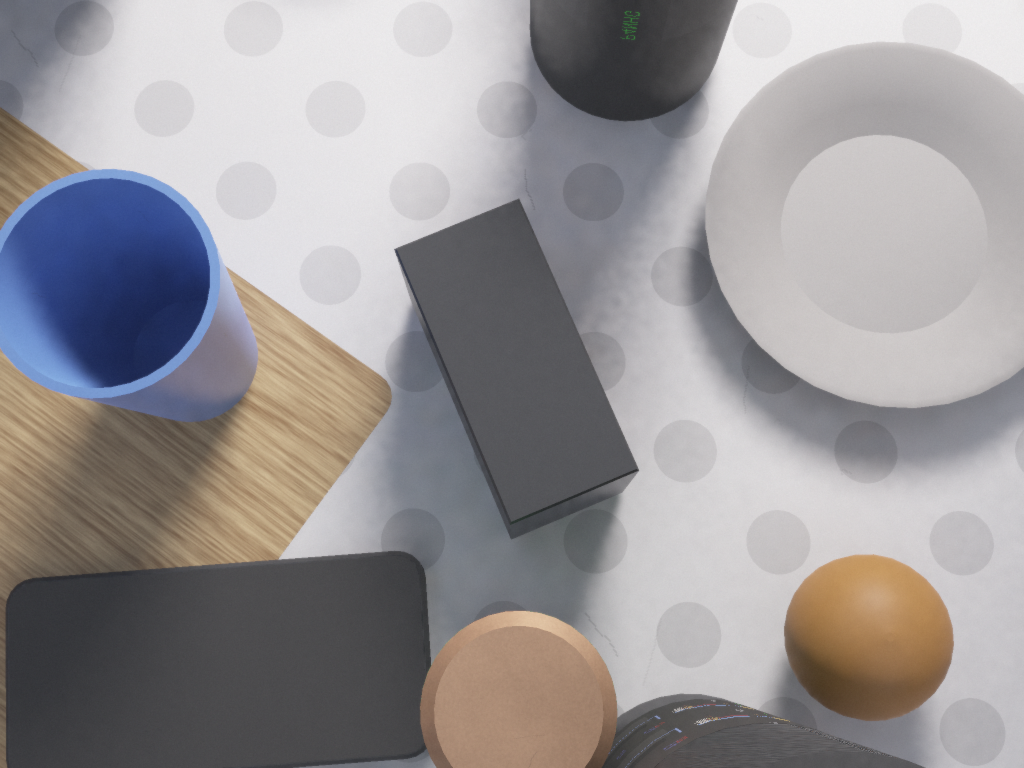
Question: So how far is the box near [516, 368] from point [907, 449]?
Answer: 16.5 centimetres

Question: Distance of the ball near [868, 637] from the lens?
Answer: 42.8 centimetres

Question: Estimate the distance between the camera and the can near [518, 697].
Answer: 34.9 centimetres

